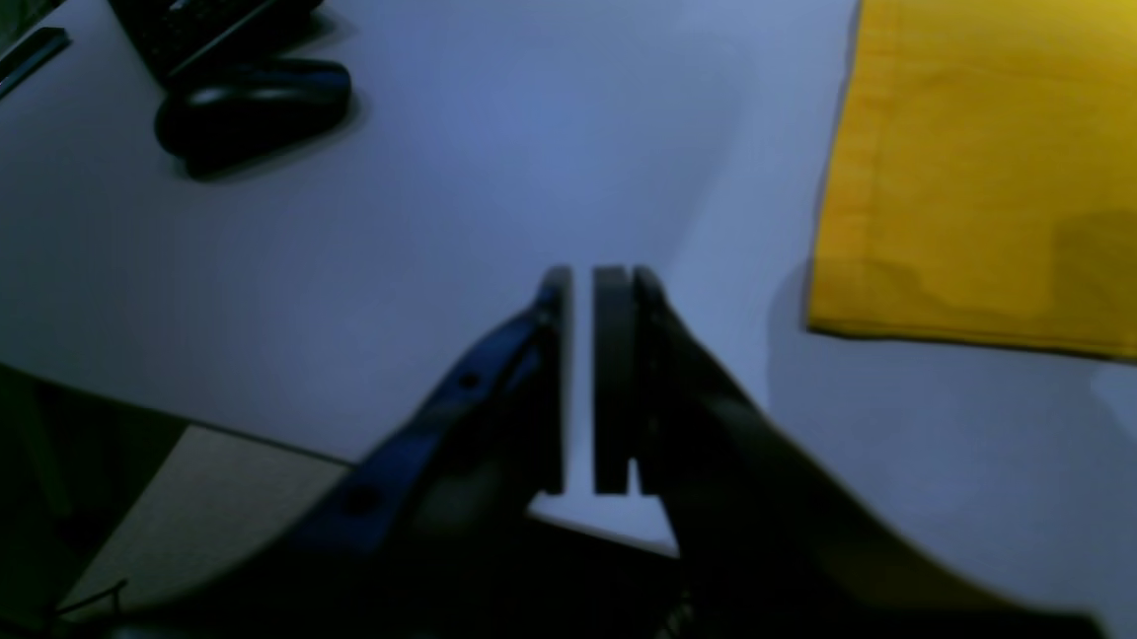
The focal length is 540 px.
Looking at the black mouse, how wide is it? Roughly is fine. Spell it out.
=> Fifty-two millimetres.
Tell me the distance between the black mouse near x=250, y=108 and the keyboard near x=206, y=5. Roughly is fine. Spell it out.
=> One hundred sixty-five millimetres.
What is the true length of the black mouse, not its size in pixels? Roughly is fine. Spell it out.
=> One hundred thirteen millimetres.
Estimate the distance between the camera and the keyboard. Roughly is fine. Spell it out.
=> Three hundred ninety-one millimetres.
